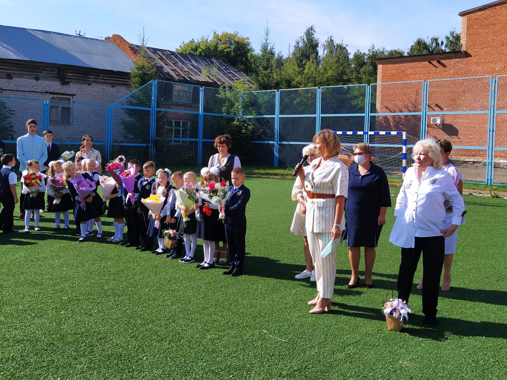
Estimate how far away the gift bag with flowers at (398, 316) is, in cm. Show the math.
Edges: (397, 298), (397, 331)
Physical size: about 28.8 cm
Apparent size = 331 - 298 = 33 px
Focal length: about 470 px
Depth = focal length * physical size / apparent size = 470 * 28.8 / 33 = 410.2 cm
